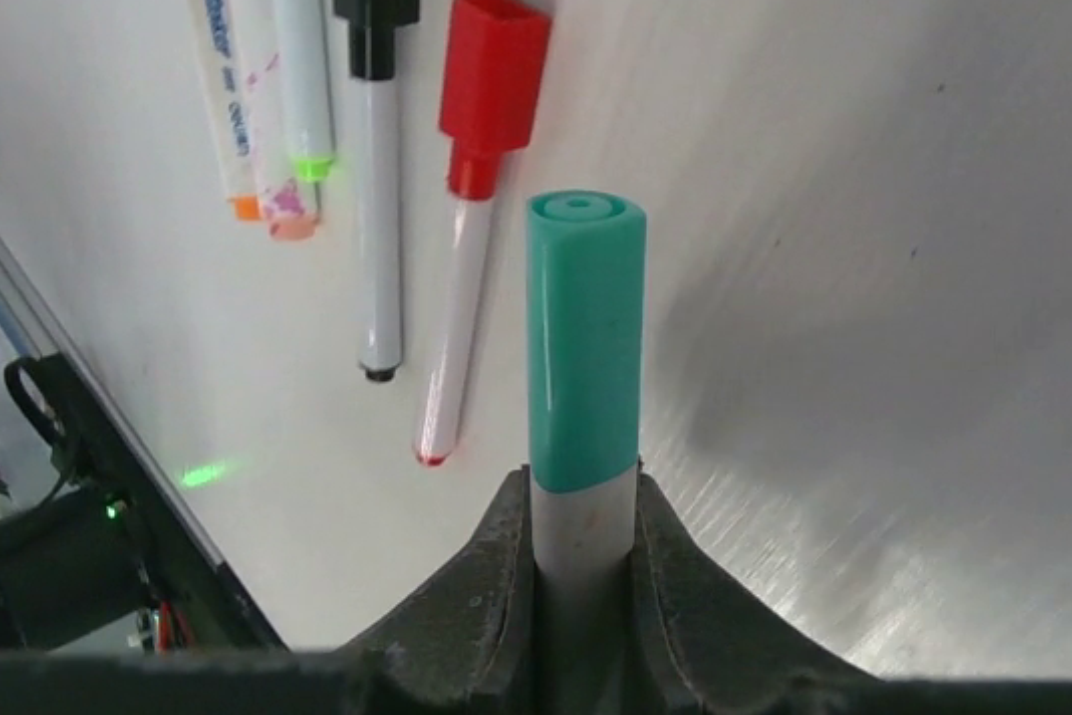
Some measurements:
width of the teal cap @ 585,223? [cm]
Probably around 1.2 centimetres.
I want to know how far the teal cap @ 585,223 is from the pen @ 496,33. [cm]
Just about 7.0 centimetres.
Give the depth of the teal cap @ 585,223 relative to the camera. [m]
About 0.083 metres from the camera.
